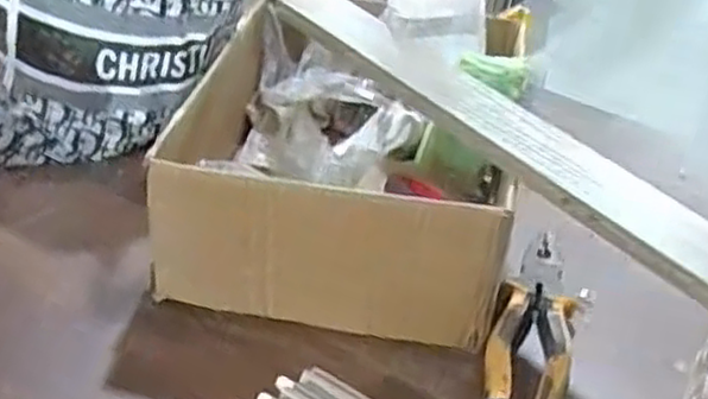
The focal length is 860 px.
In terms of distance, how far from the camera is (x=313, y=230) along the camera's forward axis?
22.71 inches

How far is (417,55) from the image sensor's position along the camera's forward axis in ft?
2.32

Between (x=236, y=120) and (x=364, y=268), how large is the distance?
0.775ft

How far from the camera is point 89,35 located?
0.70 m

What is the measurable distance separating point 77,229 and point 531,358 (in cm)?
36.5

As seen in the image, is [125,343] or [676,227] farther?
[125,343]

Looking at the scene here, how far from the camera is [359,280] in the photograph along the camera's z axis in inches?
23.31

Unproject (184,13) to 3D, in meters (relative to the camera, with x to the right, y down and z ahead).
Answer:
(-0.141, -0.155, 0.708)

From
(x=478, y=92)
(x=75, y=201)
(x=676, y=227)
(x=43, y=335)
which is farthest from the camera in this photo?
(x=75, y=201)

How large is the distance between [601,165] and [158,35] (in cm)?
37.3

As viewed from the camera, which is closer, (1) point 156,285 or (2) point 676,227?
(2) point 676,227

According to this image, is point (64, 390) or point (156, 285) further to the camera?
point (156, 285)

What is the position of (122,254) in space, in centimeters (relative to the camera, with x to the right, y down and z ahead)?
(-18.0, 4.3, 66.2)

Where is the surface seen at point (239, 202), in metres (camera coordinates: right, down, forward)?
(-0.076, 0.002, 0.567)

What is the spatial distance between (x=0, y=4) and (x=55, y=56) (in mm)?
63

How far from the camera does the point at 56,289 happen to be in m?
0.63

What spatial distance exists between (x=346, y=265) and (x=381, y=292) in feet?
0.10

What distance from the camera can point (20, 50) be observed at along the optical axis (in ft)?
2.38

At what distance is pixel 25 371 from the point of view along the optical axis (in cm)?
56.5

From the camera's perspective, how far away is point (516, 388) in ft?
1.93

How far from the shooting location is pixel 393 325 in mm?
602

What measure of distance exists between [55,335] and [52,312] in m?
0.02

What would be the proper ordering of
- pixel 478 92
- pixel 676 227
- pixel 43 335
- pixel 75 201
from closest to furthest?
1. pixel 676 227
2. pixel 43 335
3. pixel 478 92
4. pixel 75 201
